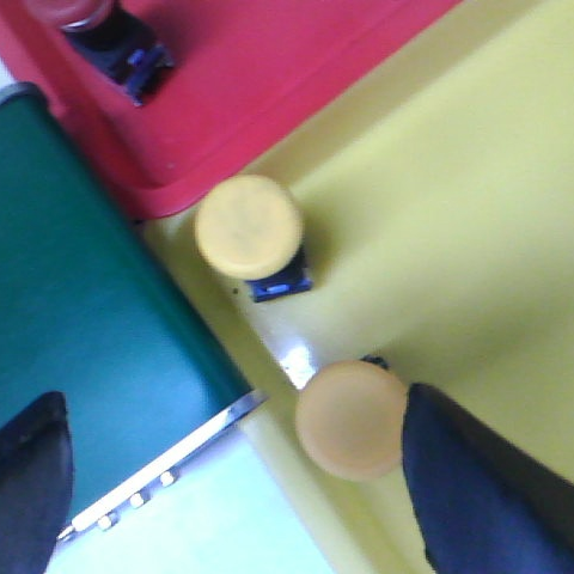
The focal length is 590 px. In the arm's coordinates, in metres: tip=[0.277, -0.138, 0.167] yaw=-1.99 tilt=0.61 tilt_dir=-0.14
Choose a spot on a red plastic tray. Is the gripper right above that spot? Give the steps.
Red plastic tray: pixel (260, 62)
Going straight down, the gripper lands at: (295, 422)
Error right in the picture: about -0.018 m
Error up in the picture: about 0.173 m
Picture right, in the arm's axes = (cos(yaw), sin(yaw)) = (cos(-1.99), sin(-1.99)) = (-0.407, -0.913)
Picture up, in the arm's axes = (-sin(yaw), cos(yaw)) = (0.913, -0.407)
Move = error right * picture right + error up * picture up = -0.018 * (-0.407, -0.913) + 0.173 * (0.913, -0.407) = (0.165, -0.054) m
Target = tip + move = (0.277, -0.138) + (0.165, -0.054) = (0.442, -0.192) m
Length of the move = sqrt(0.165^2 + (-0.054)^2) = 0.174 m
Lined up (within 0.02 m)? 0.174 >= 0.02, so no
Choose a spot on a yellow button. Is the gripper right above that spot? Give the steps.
Yellow button: pixel (250, 226)
Going straight down, the gripper lands at: (295, 422)
Error right in the picture: about -0.012 m
Error up in the picture: about 0.067 m
Picture right, in the arm's axes = (cos(yaw), sin(yaw)) = (cos(-1.99), sin(-1.99)) = (-0.407, -0.913)
Picture up, in the arm's axes = (-sin(yaw), cos(yaw)) = (0.913, -0.407)
Move = error right * picture right + error up * picture up = -0.012 * (-0.407, -0.913) + 0.067 * (0.913, -0.407) = (0.066, -0.016) m
Target = tip + move = (0.277, -0.138) + (0.066, -0.016) = (0.343, -0.154) m
Length of the move = sqrt(0.066^2 + (-0.016)^2) = 0.068 m
Lined up (within 0.02 m)? 0.068 >= 0.02, so no
